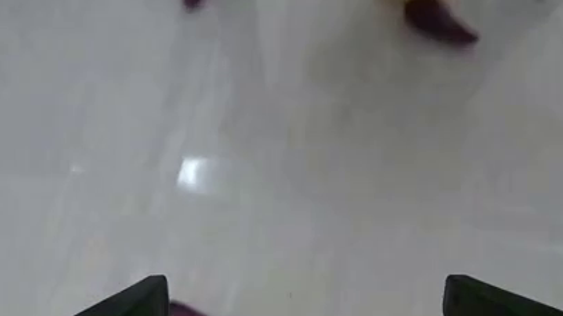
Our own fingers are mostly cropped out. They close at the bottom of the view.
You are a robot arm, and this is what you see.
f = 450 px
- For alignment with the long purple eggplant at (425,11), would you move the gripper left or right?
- I'm going with right.
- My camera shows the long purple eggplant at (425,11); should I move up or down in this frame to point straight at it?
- Go up to aim at the long purple eggplant at (425,11).
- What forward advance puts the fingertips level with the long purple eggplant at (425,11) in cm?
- About 27.1 cm, forward only.
